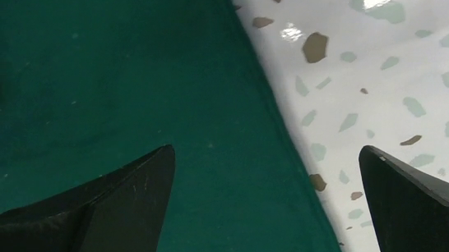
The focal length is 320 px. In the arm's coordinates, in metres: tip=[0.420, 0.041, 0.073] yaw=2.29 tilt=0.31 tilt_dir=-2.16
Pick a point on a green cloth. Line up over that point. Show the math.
Green cloth: at (128, 59)
Where the gripper would land: (275, 87)
Gap right in the picture ≈ -0.088 m
Gap up in the picture ≈ 0.018 m
Picture right, in the arm's axes = (cos(yaw), sin(yaw)) = (cos(2.29), sin(2.29)) = (-0.659, 0.752)
Picture up, in the arm's axes = (-sin(yaw), cos(yaw)) = (-0.752, -0.659)
Move = gap right · picture right + gap up · picture up = -0.088 · (-0.659, 0.752) + 0.018 · (-0.752, -0.659) = (0.044, -0.078) m
Target = tip + move = (0.420, 0.041) + (0.044, -0.078) = (0.464, -0.037) m
Distance to move = √(0.044² + (-0.078)²) = 0.090 m
Lined up to begin with (within 0.02 m)? 0.090 ≥ 0.02, so no
